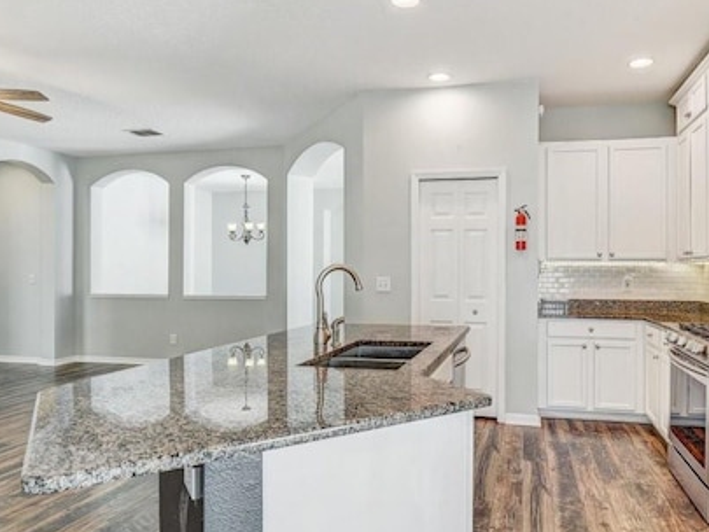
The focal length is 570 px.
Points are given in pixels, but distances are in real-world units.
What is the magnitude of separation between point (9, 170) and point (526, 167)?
22.2 ft

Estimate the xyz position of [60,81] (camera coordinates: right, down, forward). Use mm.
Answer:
(-2292, -1457, 4751)

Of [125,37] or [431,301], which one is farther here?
[431,301]

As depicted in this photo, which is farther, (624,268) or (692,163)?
(624,268)

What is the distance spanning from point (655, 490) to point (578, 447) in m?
0.83

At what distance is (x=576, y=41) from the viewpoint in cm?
357

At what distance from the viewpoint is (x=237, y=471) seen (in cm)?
114

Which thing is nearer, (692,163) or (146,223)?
(692,163)

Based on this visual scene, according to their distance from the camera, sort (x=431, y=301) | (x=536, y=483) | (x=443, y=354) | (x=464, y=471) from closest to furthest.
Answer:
(x=464, y=471), (x=443, y=354), (x=536, y=483), (x=431, y=301)

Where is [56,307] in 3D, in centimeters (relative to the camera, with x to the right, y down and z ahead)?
(-373, 52, 763)

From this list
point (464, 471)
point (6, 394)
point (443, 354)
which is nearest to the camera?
point (464, 471)

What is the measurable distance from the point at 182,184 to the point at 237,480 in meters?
6.75

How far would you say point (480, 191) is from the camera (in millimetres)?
4507

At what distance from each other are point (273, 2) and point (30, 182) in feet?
19.2

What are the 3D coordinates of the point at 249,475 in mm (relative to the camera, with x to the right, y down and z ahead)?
(-202, 412, 1142)

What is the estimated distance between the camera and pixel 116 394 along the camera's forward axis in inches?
58.3

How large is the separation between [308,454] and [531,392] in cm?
359

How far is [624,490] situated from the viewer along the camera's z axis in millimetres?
2993

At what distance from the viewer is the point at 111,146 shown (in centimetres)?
719

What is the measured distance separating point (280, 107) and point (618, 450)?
4.04 m

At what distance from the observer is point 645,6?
3065 mm

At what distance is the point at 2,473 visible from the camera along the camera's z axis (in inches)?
140

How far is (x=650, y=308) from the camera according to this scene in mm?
4544
